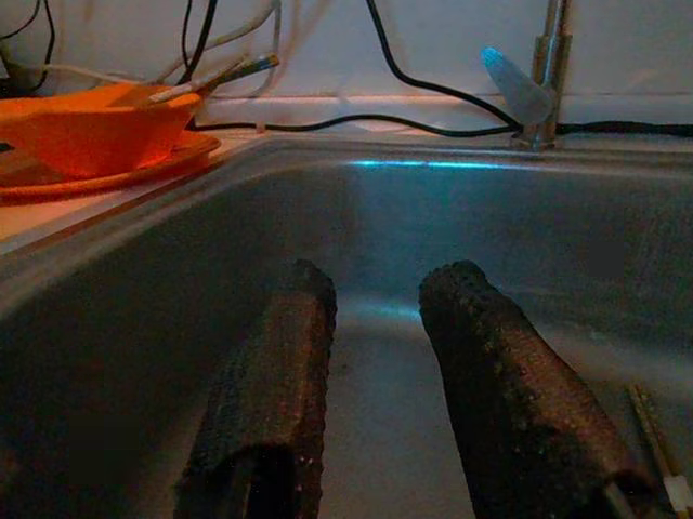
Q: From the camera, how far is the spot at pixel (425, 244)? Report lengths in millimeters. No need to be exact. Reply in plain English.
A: Approximately 406 mm.
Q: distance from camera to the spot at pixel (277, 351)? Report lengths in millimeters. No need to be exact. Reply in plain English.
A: 65 mm from the camera.
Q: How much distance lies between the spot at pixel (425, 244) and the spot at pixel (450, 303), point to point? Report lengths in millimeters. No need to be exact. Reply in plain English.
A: Looks like 326 mm.
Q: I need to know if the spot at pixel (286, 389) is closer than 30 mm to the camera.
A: no
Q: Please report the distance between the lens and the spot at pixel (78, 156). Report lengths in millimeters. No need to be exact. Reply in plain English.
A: The depth is 340 mm.
